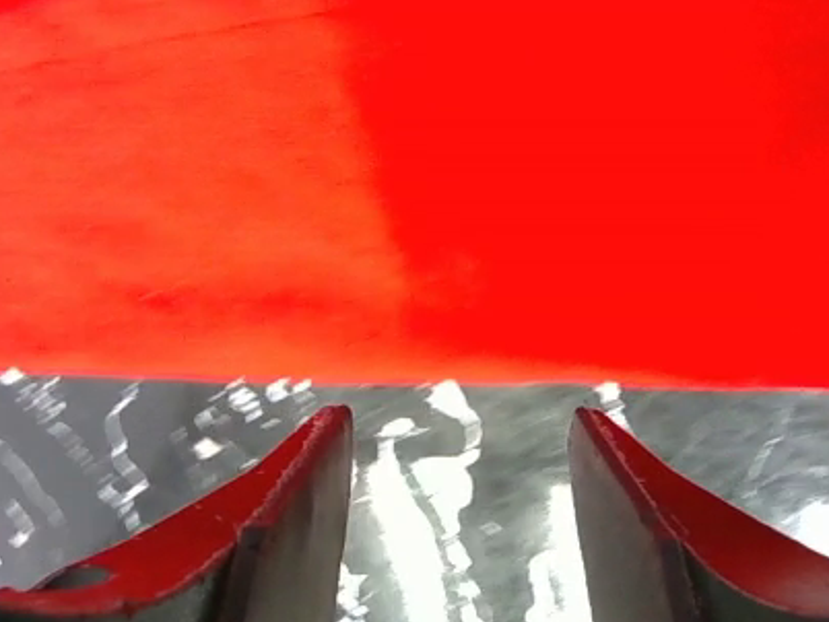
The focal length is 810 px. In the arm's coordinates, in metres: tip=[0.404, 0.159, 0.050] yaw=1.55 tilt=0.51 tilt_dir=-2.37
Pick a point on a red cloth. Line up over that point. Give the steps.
Red cloth: at (374, 97)
Spot straight below the gripper: (524, 324)
Error right in the image ≈ -0.032 m
Error up in the image ≈ 0.048 m
Image right, in the arm's axes = (cos(yaw), sin(yaw)) = (cos(1.55), sin(1.55)) = (0.021, 1.000)
Image up, in the arm's axes = (-sin(yaw), cos(yaw)) = (-1.000, 0.021)
Move = error right × image right + error up × image up = -0.032 × (0.021, 1.000) + 0.048 × (-1.000, 0.021) = (-0.049, -0.031) m
New position = tip + move = (0.404, 0.159) + (-0.049, -0.031) = (0.355, 0.128) m
Distance to move = √((-0.049)² + (-0.031)²) = 0.058 m
Lined up before moving (within 0.02 m)? 0.058 ≥ 0.02, so no
